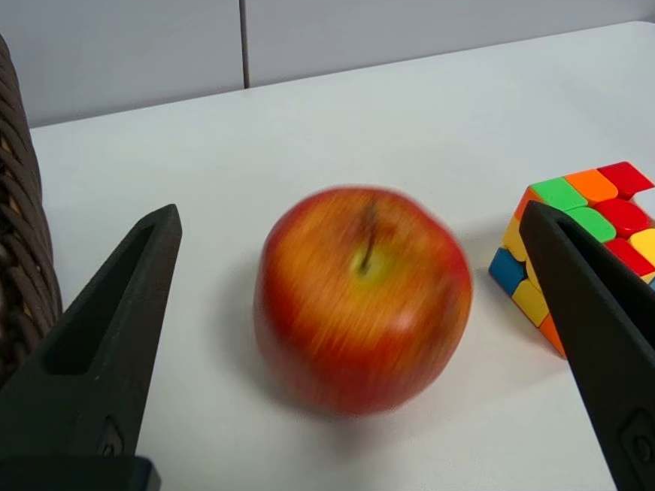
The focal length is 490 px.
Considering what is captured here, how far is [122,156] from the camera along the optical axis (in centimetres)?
29.6

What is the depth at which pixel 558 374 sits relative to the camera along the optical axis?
21.6 centimetres

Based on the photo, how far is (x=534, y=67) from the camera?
1.309 feet

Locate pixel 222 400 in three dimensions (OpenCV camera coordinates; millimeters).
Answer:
(-43, 64, 199)

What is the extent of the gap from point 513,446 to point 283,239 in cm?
12.4

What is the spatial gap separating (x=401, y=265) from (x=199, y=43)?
0.787ft

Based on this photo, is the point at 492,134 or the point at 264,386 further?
the point at 492,134

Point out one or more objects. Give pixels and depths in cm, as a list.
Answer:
- white table (357, 116): 33.8 cm

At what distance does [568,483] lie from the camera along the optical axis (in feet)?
0.607

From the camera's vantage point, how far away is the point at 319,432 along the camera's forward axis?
0.630ft

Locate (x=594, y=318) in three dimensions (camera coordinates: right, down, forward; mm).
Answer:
(51, 14, 93)

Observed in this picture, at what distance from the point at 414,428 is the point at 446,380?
2.7 cm

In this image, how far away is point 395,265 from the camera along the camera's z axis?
0.160 meters

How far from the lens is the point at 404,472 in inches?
7.25

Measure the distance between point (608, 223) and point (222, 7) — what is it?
25.7 centimetres

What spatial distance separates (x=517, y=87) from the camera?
0.376m

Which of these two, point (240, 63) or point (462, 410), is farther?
point (240, 63)

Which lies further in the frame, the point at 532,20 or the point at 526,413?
the point at 532,20
